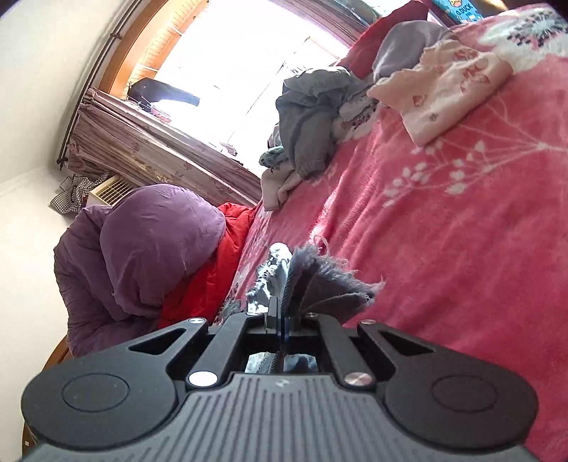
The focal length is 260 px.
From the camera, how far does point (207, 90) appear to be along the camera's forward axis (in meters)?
2.99

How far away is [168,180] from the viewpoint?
215.3 cm

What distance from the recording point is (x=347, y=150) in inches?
19.31

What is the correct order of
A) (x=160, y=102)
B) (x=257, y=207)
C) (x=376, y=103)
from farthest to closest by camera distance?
(x=160, y=102)
(x=257, y=207)
(x=376, y=103)

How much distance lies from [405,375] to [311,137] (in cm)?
58.3

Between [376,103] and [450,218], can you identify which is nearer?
[450,218]

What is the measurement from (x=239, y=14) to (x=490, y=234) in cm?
364.6

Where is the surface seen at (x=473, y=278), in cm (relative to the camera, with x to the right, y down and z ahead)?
(12.8, 2.5, 14.1)

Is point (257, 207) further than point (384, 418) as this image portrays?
Yes

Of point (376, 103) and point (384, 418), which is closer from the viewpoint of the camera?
point (384, 418)

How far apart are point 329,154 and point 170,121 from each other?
2383 millimetres

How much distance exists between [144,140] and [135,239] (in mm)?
1722

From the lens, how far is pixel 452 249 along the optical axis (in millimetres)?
169

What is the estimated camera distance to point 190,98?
2508mm

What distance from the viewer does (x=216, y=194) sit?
2.20 meters

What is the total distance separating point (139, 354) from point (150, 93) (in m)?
3.11

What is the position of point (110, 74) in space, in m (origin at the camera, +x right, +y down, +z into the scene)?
(-1.600, -1.557, 1.730)

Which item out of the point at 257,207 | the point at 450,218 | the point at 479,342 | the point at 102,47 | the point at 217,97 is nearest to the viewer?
the point at 479,342

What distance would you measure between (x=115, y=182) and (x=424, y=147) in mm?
2479

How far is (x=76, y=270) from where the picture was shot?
0.74m

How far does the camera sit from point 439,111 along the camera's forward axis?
0.22m

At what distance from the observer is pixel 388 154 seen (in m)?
0.32

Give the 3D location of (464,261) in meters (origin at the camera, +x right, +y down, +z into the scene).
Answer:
(0.129, 0.015, 0.154)
